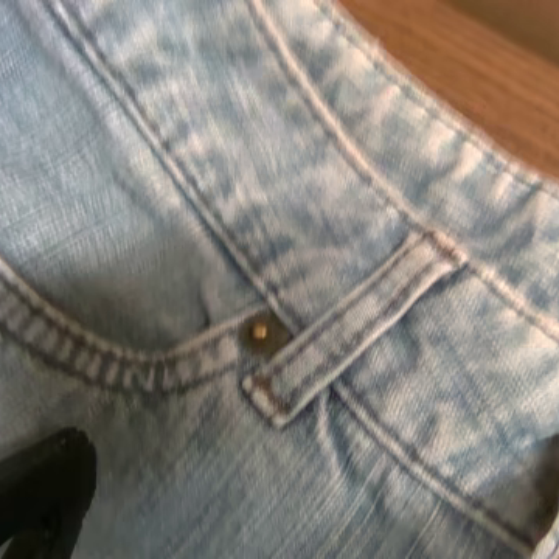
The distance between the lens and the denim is 0.169 m.
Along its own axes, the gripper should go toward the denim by 0.064 m to the left and 0.031 m up.
